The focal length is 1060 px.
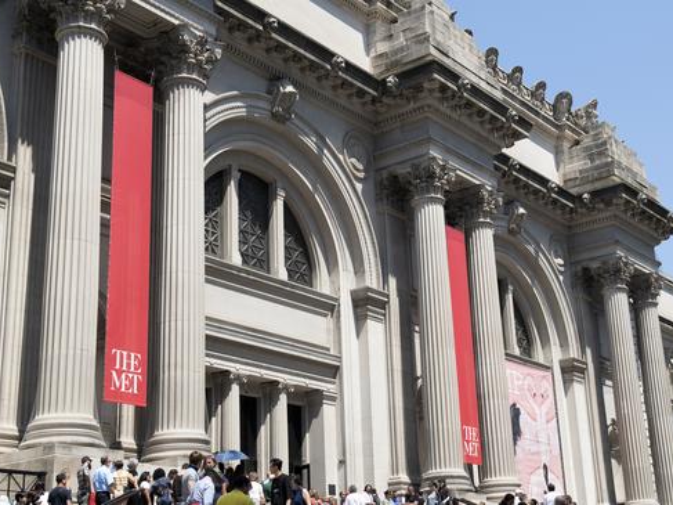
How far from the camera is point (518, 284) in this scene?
36.6m

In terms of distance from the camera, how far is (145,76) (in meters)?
23.0

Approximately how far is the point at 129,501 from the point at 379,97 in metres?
16.6

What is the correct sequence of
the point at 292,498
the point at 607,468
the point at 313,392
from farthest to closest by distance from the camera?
the point at 607,468, the point at 313,392, the point at 292,498

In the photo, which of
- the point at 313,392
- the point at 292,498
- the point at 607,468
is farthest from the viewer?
the point at 607,468

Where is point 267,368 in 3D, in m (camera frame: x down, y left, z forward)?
(2.74, 1.63, 25.21)

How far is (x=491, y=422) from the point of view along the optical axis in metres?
28.3

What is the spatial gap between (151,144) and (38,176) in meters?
2.34

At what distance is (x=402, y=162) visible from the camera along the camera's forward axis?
29045mm

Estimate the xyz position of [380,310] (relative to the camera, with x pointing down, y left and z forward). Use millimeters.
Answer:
(1533, -1168, 28090)

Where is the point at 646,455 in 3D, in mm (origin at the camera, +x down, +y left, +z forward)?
(6864, -10458, 35746)

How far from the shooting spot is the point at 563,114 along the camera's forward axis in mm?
40102

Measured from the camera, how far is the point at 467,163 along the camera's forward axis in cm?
2979

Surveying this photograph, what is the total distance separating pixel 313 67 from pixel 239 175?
3543 millimetres

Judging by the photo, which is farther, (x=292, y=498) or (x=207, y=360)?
(x=207, y=360)

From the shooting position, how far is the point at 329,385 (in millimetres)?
26745

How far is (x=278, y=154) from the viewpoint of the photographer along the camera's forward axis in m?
26.8

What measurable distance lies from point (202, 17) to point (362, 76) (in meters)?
6.90

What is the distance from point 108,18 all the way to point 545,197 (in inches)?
788

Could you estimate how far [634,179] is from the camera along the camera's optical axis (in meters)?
39.1

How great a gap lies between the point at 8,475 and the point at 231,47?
12.4 meters

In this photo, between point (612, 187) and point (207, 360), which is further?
point (612, 187)

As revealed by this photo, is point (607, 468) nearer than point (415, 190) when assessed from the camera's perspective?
No
